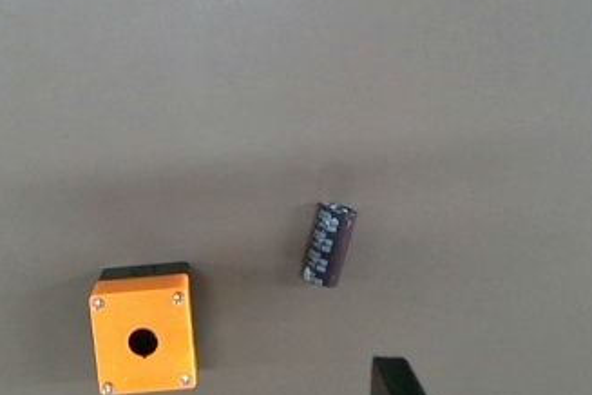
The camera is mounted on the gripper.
Prompt: you're the gripper. is the orange box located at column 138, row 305 less than 54 centimeters from your fingertips? Format: JSON
Response: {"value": true}

